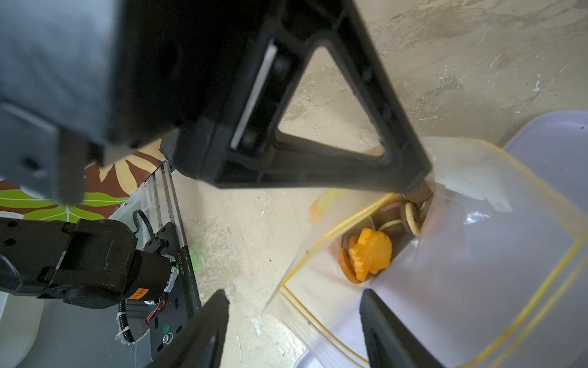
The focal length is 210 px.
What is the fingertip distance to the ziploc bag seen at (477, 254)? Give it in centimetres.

19.3

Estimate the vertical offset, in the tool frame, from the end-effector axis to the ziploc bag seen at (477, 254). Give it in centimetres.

down 5.1

